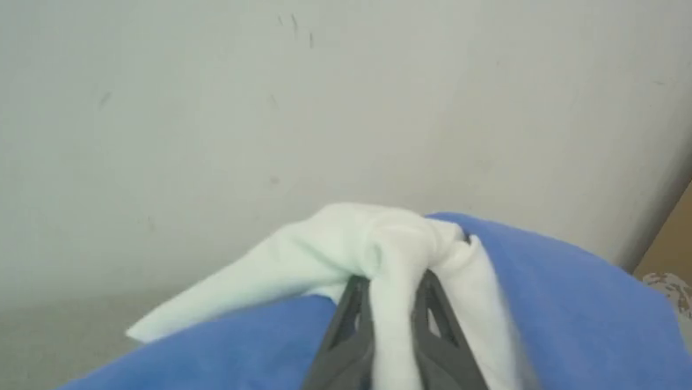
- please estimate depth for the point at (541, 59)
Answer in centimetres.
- 55.8 cm
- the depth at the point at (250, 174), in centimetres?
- 48.3 cm
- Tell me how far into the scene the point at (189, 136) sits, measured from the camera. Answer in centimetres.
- 44.2 cm
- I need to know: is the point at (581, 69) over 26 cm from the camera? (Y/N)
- Y
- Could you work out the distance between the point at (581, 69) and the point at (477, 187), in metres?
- 0.229 m
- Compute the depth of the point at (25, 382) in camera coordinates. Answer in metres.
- 0.272 m
